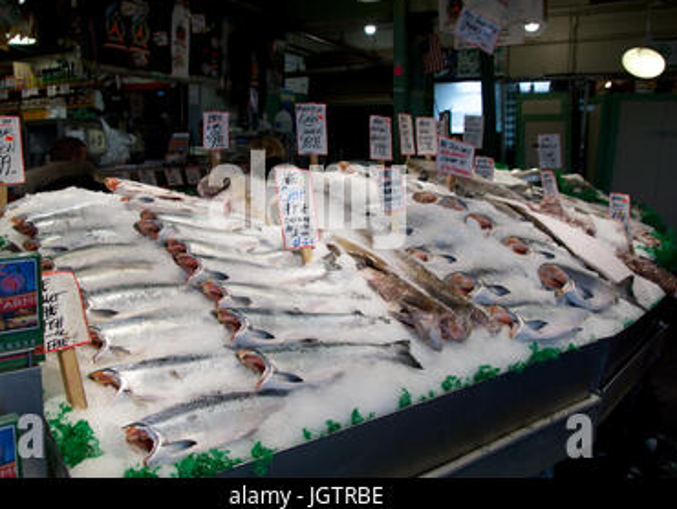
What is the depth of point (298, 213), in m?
2.588
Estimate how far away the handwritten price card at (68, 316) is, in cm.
161.1
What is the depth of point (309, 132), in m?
3.602
